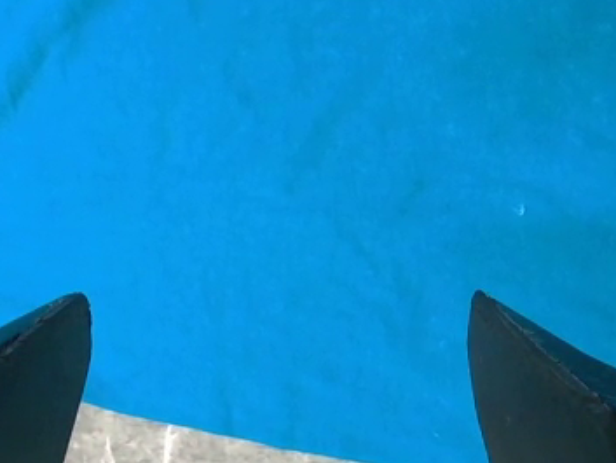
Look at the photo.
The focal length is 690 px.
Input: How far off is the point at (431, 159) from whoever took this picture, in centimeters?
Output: 25.2 cm
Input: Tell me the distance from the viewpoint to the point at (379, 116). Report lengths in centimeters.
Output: 25.7 cm
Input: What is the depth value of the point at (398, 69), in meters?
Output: 0.250 m
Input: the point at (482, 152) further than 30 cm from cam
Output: nope
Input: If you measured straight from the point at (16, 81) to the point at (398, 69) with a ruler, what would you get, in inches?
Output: 7.9 in
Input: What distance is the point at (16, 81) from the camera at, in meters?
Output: 0.338 m
